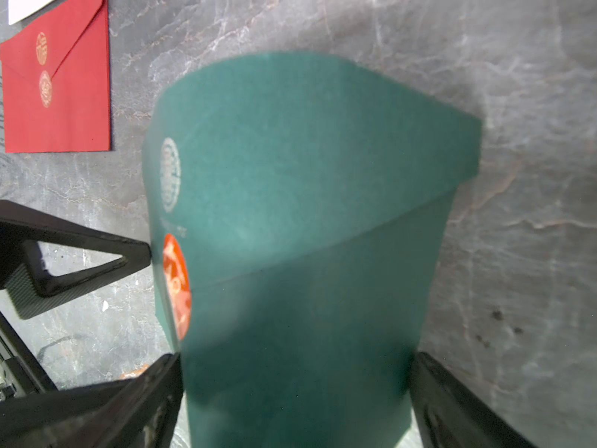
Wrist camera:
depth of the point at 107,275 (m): 0.161
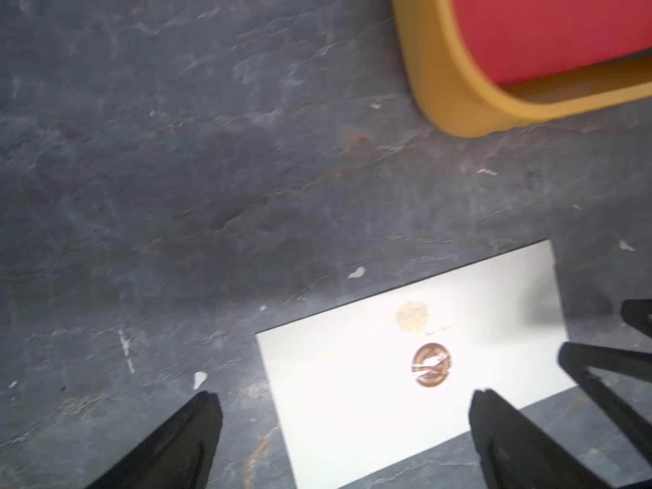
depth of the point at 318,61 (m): 0.175
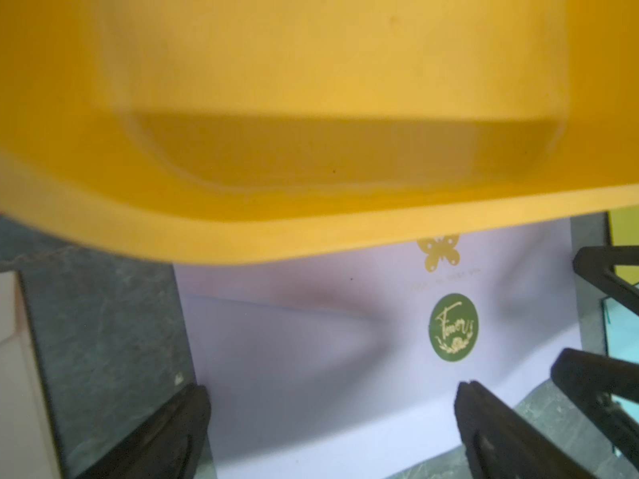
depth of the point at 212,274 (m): 0.098
